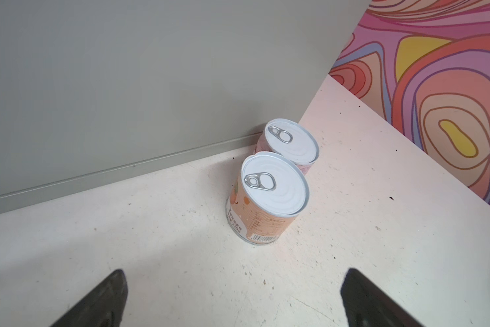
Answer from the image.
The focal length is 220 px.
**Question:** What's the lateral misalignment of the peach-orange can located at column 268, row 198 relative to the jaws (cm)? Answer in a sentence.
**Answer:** Taken left-right from the claw, the peach-orange can located at column 268, row 198 is located 3.5 cm right.

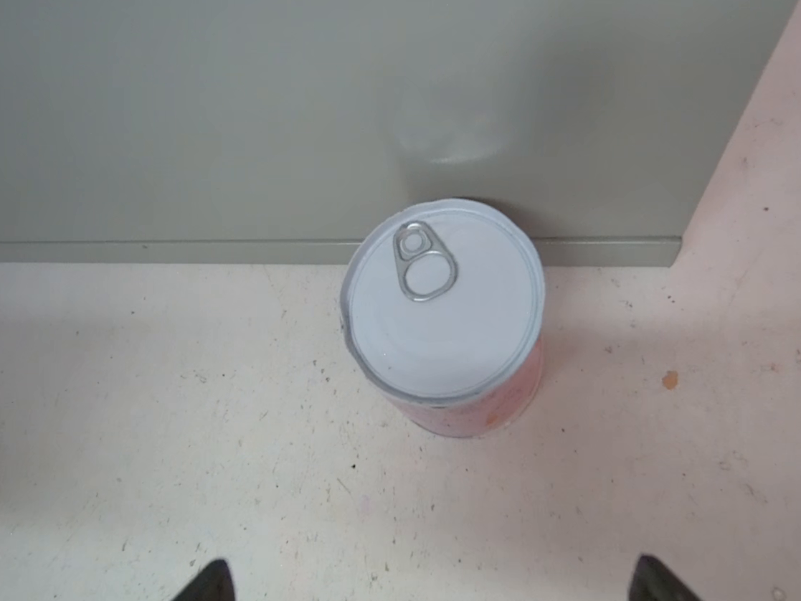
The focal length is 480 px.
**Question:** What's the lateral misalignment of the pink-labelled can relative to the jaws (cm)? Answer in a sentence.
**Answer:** Taken left-right from the claw, the pink-labelled can is located 1.0 cm right.

